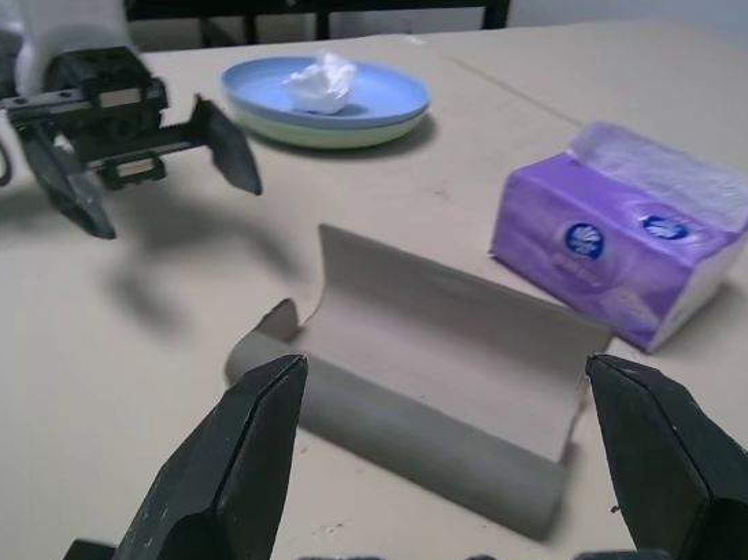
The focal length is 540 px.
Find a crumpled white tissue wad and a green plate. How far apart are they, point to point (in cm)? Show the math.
Crumpled white tissue wad: pixel (319, 82), depth: about 47.5 cm
Green plate: pixel (359, 134), depth: about 44.0 cm
Offset in the image plane: about 7.0 cm
Depth offset = 47.5 - 44.0 = 3.5 cm
Distance = sqrt(offset in the image plane^2 + depth offset^2) = sqrt(7.0^2 + 3.5^2) = 7.8 cm
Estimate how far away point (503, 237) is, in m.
0.35
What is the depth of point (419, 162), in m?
0.47
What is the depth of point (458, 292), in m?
0.27
